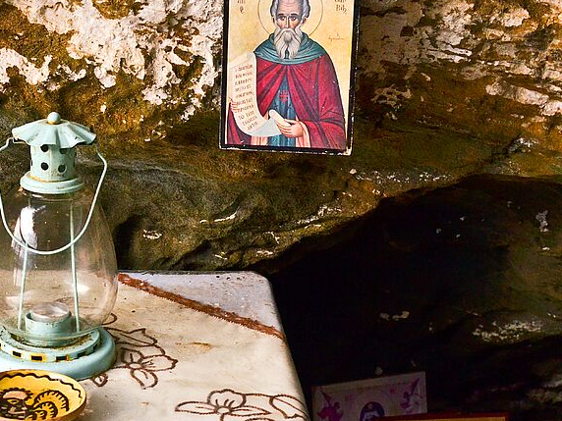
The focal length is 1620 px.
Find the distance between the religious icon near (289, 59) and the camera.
5.3 ft
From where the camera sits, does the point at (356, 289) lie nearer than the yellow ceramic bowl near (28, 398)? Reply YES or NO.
NO
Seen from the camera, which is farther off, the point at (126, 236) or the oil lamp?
the point at (126, 236)
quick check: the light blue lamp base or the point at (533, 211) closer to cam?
the light blue lamp base
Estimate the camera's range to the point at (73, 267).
5.2 ft
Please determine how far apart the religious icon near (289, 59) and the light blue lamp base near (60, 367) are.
1.3 ft
